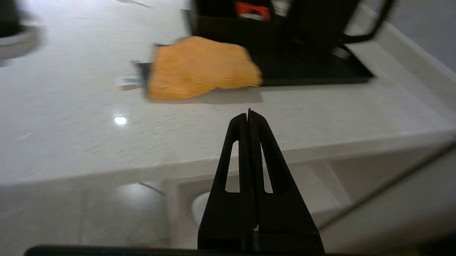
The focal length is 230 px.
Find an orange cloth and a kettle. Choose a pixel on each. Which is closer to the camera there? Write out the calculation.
Orange cloth: pixel (200, 65), depth ~ 34.8 cm
Kettle: pixel (317, 19), depth ~ 41.4 cm
Depths: 34.8 < 41.4
Answer: orange cloth
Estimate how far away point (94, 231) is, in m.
1.03
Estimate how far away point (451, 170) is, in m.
0.46
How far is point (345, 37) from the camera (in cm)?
43.8
